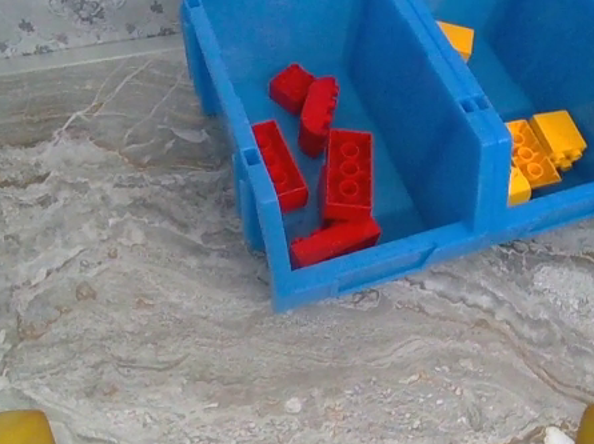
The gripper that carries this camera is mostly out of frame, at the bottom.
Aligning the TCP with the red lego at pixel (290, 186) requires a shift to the left.
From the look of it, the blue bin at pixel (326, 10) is 42.3 centimetres from the camera.
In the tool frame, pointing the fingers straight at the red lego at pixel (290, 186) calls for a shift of 1.5 centimetres left and 5.6 centimetres down.
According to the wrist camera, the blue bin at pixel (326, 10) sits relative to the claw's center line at 5.8 centimetres up.
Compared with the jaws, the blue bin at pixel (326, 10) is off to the right.
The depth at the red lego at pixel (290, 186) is 37.9 centimetres.
